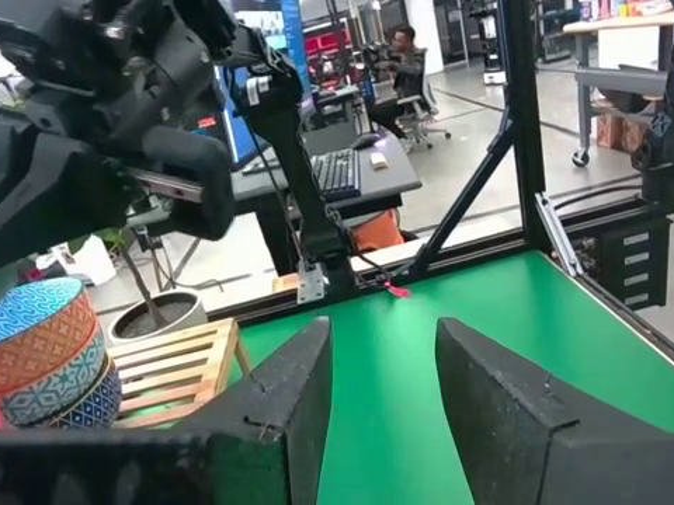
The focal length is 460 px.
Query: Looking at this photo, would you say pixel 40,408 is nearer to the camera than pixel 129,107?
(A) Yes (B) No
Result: B
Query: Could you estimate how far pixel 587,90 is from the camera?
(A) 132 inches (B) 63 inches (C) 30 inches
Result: A
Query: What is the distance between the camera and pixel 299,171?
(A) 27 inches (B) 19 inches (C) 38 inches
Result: A
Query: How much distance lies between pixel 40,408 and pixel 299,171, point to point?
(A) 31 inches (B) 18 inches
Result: B
